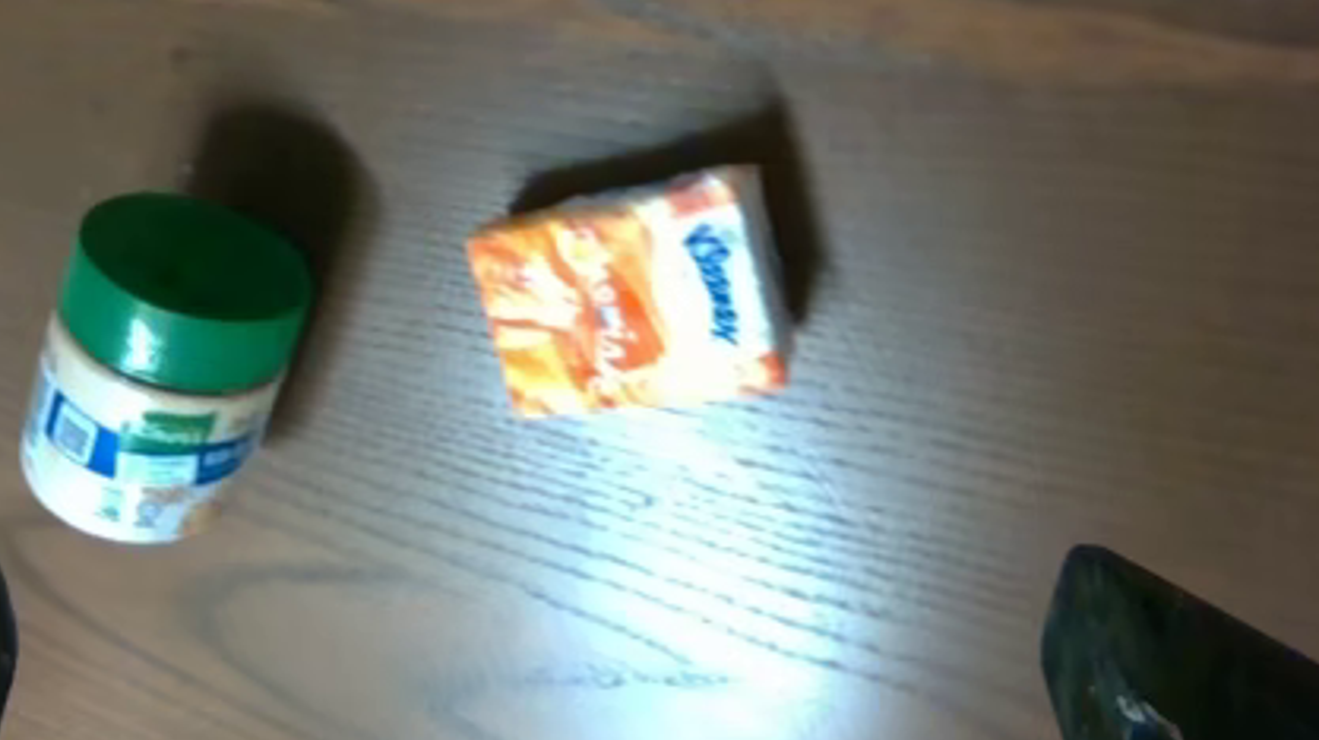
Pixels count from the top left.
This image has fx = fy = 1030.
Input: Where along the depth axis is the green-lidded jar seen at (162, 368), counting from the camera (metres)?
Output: Maybe 0.268 m.
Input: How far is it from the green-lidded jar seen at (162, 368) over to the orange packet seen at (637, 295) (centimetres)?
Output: It's about 12.5 cm.
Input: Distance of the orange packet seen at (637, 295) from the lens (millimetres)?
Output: 244 mm or so.
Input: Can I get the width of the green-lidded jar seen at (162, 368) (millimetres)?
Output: 64 mm wide.
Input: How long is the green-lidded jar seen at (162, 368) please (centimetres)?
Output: It comes to about 10.1 cm.
